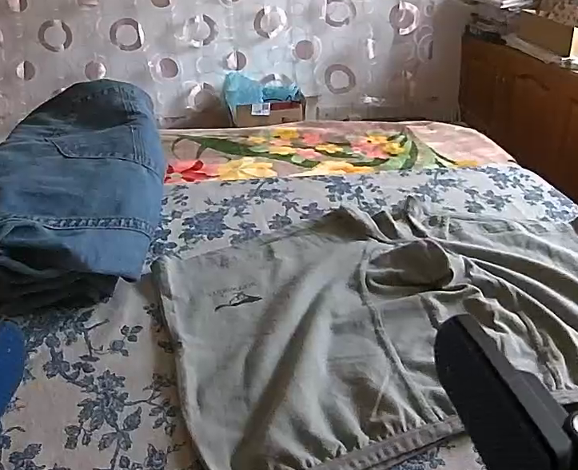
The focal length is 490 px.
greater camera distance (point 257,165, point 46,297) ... point 257,165
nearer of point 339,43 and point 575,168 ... point 575,168
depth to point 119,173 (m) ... 0.42
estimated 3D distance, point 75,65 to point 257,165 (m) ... 1.23
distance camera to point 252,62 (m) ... 2.13
